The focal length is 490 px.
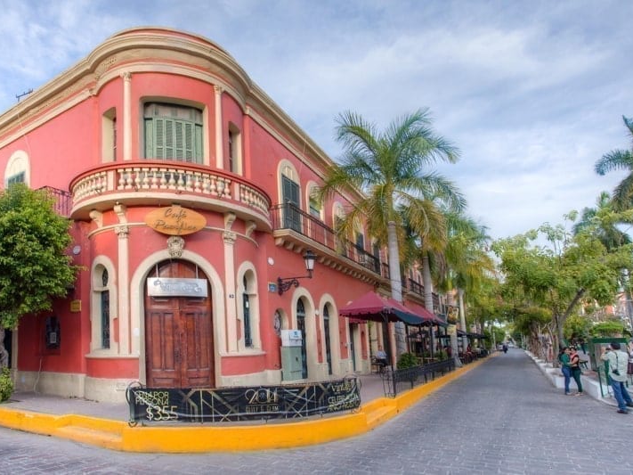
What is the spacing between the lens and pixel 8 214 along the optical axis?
1039 cm

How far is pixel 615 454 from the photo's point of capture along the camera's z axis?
6868 millimetres

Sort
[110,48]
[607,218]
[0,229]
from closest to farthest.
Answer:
1. [0,229]
2. [110,48]
3. [607,218]

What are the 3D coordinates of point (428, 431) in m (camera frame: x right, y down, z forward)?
(2.00, 3.46, 8.70)

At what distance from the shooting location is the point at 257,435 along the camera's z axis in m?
7.46

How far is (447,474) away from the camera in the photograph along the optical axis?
6.02 metres

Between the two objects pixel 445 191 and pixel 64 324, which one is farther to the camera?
pixel 445 191

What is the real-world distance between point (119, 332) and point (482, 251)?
73.7 feet

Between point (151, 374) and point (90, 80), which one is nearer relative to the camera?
point (151, 374)

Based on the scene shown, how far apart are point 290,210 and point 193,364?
22.3 ft

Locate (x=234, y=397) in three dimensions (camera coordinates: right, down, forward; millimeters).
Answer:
(-1300, 2534, 7803)

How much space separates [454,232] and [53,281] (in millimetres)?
16974

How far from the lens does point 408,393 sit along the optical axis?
1214 cm

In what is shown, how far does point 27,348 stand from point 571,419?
13630 millimetres

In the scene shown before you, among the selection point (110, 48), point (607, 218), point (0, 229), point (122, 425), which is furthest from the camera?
point (607, 218)

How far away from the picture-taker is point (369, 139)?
16474mm

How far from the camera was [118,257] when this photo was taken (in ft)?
37.5

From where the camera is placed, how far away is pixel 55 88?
14.5 m

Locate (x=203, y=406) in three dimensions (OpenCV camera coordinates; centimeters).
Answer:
(-178, 266, 773)

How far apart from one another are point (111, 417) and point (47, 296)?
413 cm

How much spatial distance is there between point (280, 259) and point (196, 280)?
13.4 ft

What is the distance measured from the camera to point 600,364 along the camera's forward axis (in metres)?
13.1
